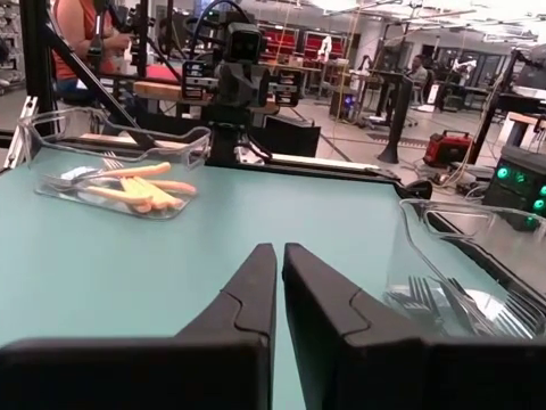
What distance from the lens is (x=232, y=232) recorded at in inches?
19.96

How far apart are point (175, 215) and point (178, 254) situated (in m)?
0.107

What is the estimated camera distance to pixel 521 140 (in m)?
3.615

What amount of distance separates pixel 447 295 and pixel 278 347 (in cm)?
21.6

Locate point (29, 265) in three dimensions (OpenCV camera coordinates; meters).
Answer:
(-0.256, 0.064, 0.366)

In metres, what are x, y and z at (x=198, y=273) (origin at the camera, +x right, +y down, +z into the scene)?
(-0.083, 0.076, 0.404)

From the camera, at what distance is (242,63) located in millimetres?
558

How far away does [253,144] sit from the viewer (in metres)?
0.817

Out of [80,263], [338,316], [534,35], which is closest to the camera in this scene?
[338,316]

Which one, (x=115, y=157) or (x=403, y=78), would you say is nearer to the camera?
(x=115, y=157)

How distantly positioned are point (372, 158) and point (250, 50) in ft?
12.203

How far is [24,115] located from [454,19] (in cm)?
479.6

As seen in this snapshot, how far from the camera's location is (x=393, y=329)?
63 millimetres

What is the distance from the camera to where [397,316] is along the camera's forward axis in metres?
0.068

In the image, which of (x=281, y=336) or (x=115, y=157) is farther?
(x=115, y=157)

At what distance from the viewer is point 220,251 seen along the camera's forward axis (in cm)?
45.6

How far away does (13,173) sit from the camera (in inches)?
22.97

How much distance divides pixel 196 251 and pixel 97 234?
0.419 ft

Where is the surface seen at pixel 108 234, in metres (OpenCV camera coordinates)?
(-0.208, 0.037, 0.451)

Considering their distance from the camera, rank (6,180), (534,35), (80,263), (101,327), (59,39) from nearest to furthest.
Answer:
(101,327), (80,263), (6,180), (59,39), (534,35)

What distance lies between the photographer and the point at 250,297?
0.073m

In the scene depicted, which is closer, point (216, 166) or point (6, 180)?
point (6, 180)

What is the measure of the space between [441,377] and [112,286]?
14.68 inches
